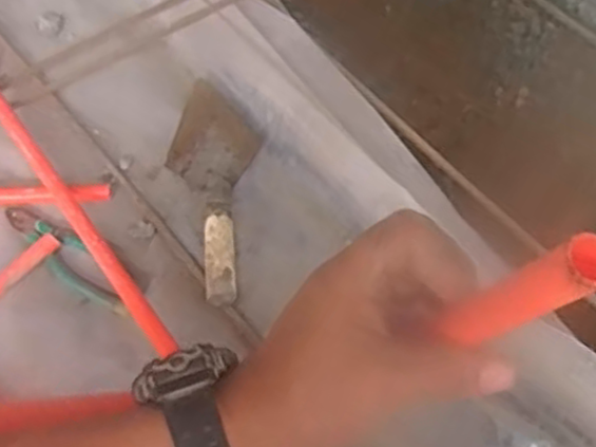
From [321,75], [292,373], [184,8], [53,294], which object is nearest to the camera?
[292,373]

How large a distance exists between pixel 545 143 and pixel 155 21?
22.17 inches

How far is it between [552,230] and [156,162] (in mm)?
499

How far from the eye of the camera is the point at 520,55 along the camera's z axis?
1050 mm

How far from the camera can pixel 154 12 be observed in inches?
42.24

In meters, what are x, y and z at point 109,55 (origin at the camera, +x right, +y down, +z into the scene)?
(-0.263, -0.233, 1.032)

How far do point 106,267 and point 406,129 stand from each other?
0.418 metres

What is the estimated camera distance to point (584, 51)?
40.15 inches

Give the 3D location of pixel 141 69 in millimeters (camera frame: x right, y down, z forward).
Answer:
(-215, -211, 1020)

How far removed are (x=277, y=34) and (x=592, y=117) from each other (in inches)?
16.81

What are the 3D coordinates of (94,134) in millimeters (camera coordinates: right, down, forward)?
(-264, -114, 955)

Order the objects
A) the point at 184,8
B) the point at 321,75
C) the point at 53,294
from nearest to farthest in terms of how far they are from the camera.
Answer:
the point at 53,294 → the point at 321,75 → the point at 184,8

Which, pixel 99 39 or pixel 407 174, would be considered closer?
pixel 407 174

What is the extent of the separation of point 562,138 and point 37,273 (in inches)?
26.61

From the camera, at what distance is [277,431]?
0.327 meters

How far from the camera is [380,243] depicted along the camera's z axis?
1.107 feet

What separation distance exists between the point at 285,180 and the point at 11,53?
467 millimetres

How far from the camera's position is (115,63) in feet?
3.360

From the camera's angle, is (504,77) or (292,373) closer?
(292,373)

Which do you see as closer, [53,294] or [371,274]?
[371,274]

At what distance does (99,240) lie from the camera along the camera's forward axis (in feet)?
2.659

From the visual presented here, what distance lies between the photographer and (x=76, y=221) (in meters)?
0.830

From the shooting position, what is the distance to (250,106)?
0.961 meters
